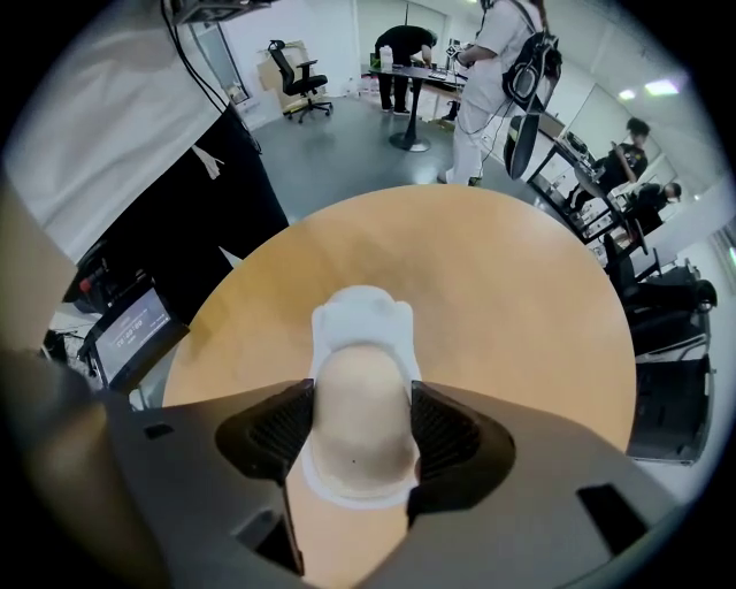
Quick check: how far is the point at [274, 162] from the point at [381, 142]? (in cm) Straight line: 108.9 cm.
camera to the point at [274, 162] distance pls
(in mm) Its depth is about 1389 mm.
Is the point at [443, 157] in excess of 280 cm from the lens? No
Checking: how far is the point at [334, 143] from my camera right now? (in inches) I'd estimate 55.2 in.
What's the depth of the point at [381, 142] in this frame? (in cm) 135.6 cm from the camera.
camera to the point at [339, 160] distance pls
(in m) It's 1.285 m away.
